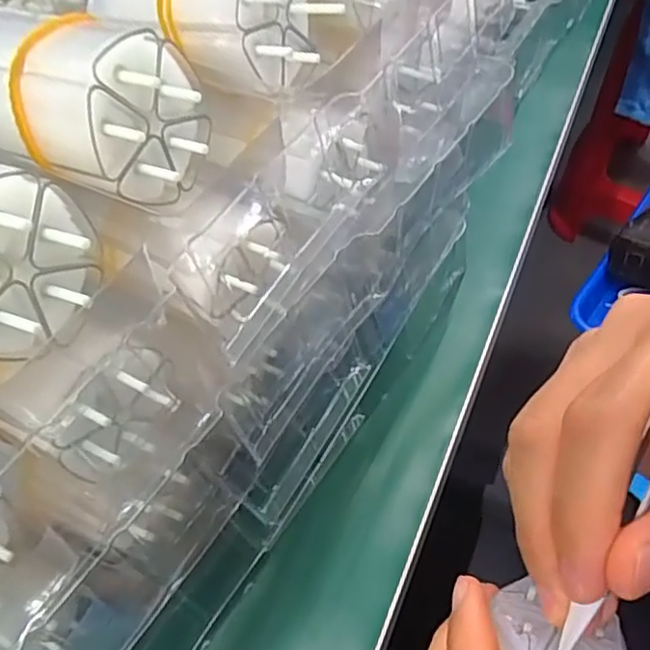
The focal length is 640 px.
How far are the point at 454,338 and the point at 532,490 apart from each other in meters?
0.163

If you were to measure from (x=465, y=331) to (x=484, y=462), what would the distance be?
0.480 ft

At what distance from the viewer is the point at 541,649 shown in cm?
15.2

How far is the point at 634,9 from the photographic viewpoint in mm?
1044

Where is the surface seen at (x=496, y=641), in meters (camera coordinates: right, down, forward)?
(0.045, 0.083, 0.154)

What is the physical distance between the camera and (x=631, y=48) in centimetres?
110.1

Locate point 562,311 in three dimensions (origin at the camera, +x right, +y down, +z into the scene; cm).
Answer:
(45.1, -2.1, 117.5)

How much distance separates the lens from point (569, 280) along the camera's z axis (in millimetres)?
1253

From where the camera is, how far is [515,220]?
1.143 ft

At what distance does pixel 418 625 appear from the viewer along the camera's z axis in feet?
1.168

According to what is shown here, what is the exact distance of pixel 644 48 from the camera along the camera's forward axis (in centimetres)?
107.3

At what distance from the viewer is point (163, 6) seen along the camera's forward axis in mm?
193

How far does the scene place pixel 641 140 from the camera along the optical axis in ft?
4.837

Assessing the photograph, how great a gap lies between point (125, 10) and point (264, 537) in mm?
162

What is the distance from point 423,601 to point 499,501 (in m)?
0.076

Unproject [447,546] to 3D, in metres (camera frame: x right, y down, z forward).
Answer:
(0.076, 0.136, 0.373)
